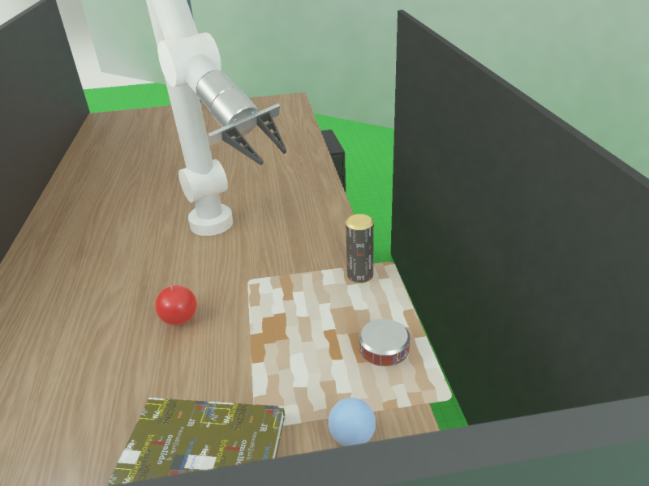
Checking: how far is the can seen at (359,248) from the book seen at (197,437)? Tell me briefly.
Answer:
Close to 0.443 metres.
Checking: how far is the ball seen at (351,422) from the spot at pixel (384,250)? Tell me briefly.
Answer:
Close to 1.888 metres.
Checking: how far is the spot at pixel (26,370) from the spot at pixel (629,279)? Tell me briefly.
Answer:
Close to 1.015 metres.
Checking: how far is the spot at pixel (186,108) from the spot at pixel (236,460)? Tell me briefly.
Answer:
Close to 0.698 metres.
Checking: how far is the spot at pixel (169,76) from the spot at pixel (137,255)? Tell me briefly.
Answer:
Close to 0.432 metres.
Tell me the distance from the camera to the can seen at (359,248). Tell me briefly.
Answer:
Around 1.009 metres.
